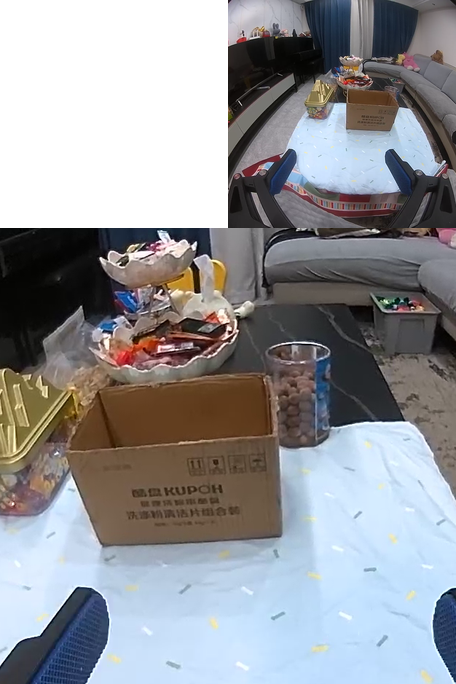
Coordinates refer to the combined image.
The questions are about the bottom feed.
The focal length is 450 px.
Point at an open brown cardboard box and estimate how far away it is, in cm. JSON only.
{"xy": [185, 465], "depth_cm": 46.7}
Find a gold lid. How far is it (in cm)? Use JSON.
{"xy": [19, 439], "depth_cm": 55.8}
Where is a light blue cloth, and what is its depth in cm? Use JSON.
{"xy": [236, 617], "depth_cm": 45.1}
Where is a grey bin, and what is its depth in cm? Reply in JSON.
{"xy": [404, 323], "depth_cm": 182.7}
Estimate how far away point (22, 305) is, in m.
1.92
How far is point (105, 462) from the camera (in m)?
0.46
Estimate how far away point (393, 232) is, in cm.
216.9
